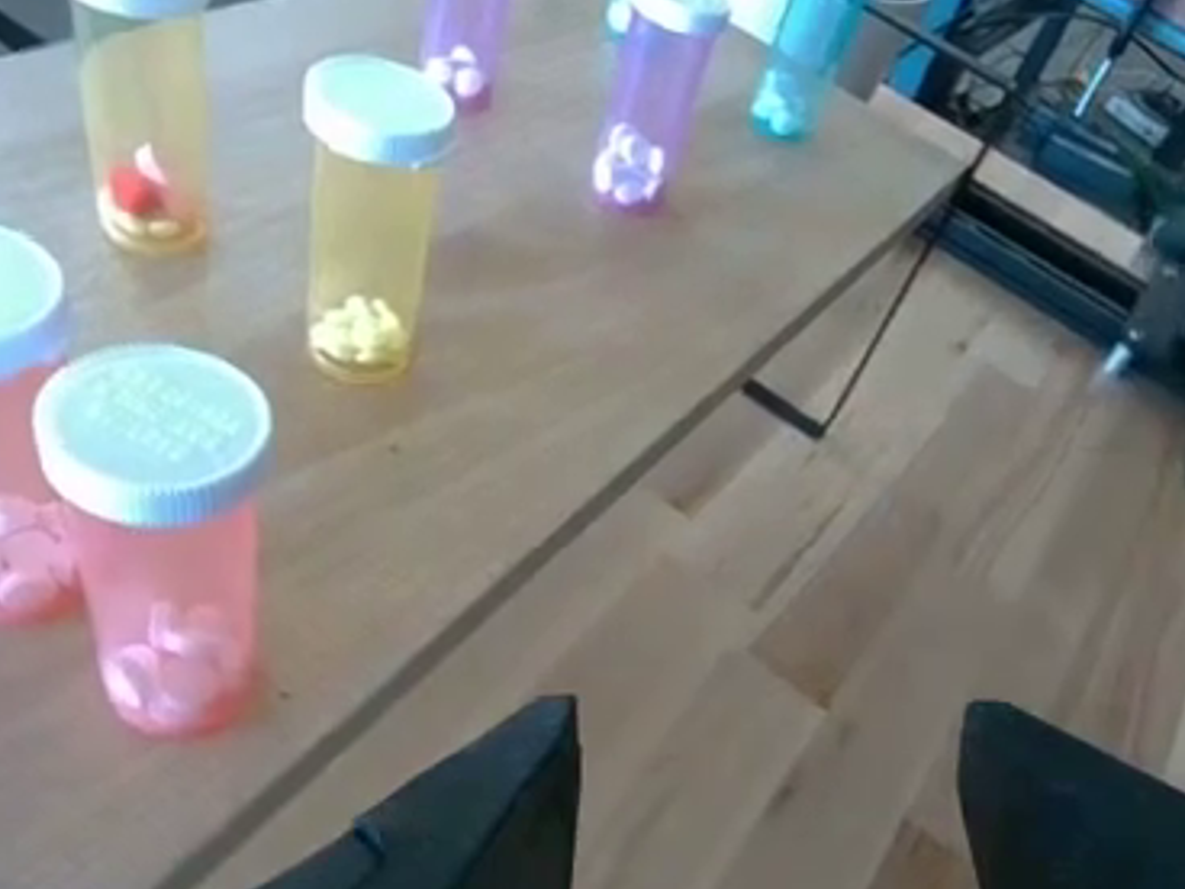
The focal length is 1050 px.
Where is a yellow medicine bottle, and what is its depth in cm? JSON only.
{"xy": [378, 107], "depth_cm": 18.8}
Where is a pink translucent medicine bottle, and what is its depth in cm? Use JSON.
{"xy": [156, 420], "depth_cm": 12.8}
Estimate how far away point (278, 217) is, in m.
0.26
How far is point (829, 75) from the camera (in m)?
0.36
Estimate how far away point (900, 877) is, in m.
0.36
